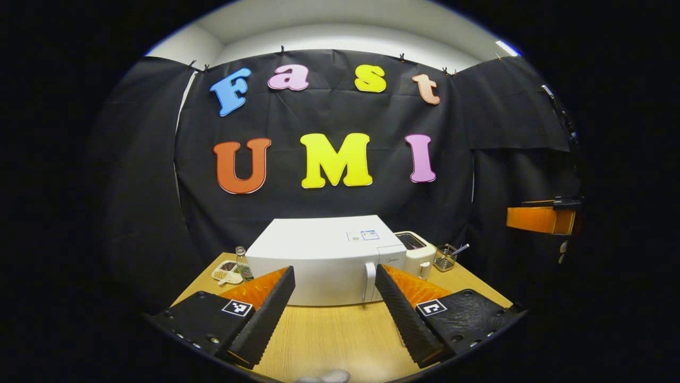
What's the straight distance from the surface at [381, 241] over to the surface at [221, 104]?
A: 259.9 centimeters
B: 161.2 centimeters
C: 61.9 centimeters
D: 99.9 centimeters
D

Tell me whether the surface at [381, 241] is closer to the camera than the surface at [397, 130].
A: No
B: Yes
B

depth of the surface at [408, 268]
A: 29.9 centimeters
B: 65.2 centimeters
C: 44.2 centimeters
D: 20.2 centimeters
C

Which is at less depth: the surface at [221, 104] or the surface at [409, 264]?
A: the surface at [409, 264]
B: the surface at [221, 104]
A

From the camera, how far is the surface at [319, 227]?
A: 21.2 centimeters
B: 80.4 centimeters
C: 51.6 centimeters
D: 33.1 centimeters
C

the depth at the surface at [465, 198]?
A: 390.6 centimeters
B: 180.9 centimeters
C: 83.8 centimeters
C

